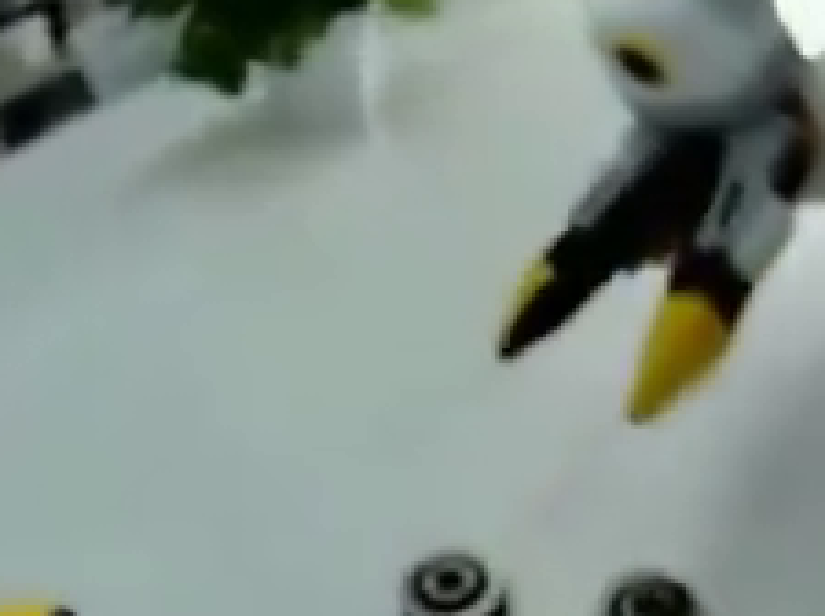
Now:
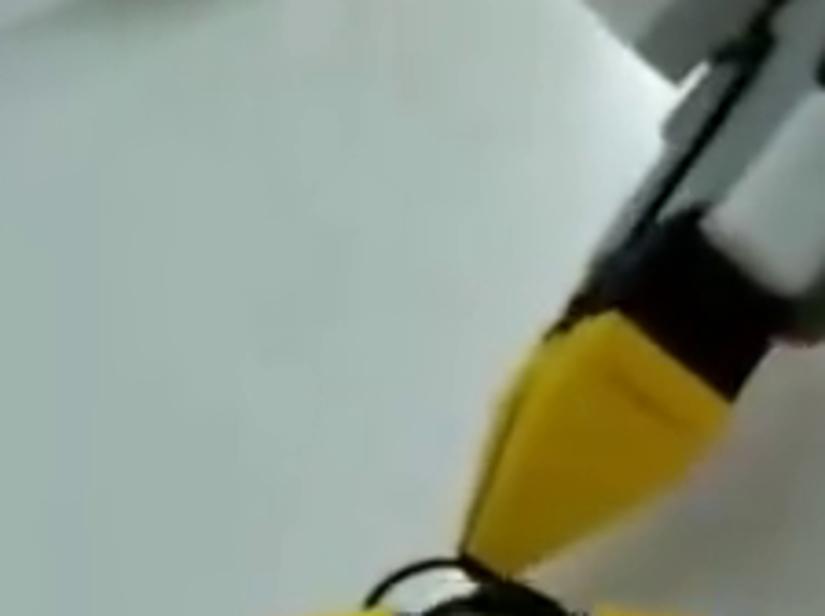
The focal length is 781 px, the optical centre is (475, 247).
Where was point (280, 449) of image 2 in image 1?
[367, 493]
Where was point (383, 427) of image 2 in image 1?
[422, 481]
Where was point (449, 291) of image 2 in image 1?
[463, 405]
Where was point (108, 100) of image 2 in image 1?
[233, 257]
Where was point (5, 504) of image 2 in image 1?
[210, 526]
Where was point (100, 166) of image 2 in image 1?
[237, 314]
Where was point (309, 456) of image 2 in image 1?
[382, 497]
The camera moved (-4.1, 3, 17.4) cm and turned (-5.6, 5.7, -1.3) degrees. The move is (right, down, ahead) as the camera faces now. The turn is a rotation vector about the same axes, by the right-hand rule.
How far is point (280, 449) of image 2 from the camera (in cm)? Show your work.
In image 1: (367, 493)
Lens distortion: too large to triangulate
Depth by eye: about 19.3 cm
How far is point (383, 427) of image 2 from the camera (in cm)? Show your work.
In image 1: (422, 481)
Lens distortion: small
Corrected for the turn = (422, 481) rotated by (5.6, -5.7, 1.3) degrees = (341, 400)
Shift in x = 341 - 383 = -42 px
Pixels from centre = 341 - 475 = -134 px
Depth = (focal length * move right - pixels from centre * move ahead) / shift = (781 * (-4.1) - (-134) * 17.4) / (-42) = (-3202.1 - (-2331.6)) / (-42) = -870.5 / (-42) = 20.7 cm
